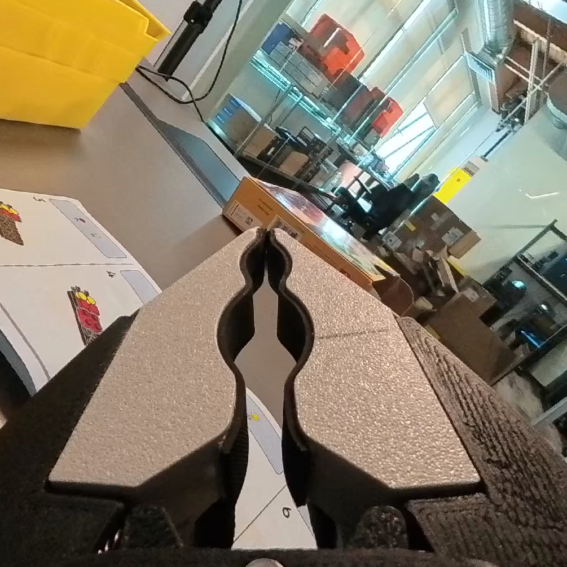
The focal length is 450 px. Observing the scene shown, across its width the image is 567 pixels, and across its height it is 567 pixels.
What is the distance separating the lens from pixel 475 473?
0.222ft

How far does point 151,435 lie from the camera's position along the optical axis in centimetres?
7.2

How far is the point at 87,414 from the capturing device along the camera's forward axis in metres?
0.075

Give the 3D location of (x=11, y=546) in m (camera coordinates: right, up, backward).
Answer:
(-0.035, -0.033, -0.057)

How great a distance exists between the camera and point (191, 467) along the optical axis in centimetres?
6.8

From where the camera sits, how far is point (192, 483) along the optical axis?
6.9 centimetres

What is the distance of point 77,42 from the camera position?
0.271 m

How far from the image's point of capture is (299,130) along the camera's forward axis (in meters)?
4.810

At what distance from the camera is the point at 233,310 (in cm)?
10.0

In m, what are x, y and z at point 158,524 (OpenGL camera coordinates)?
(-0.017, -0.031, -0.060)

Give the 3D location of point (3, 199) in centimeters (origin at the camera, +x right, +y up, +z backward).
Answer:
(-14.3, 4.3, -22.3)

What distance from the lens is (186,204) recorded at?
1.291 feet
